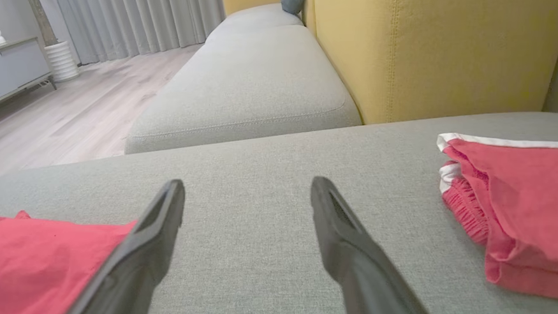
**Question:** What's the camera's distance to the yellow backrest near 440,4? Roughly is fine.
**Answer:** About 53 cm.

**Question:** What is the depth value of the garment near 6,278? Roughly is fine.
**Answer:** About 25 cm.

**Question:** At what distance from the camera does the point at 440,159 appear? Roughly is fine.
**Answer:** About 40 cm.

**Question:** farther from camera: the point at 463,244 than the point at 95,63?
**Answer:** No.

**Question:** What's the z-distance of the point at 46,210 from the camera? Roughly is fine.
**Answer:** About 40 cm.

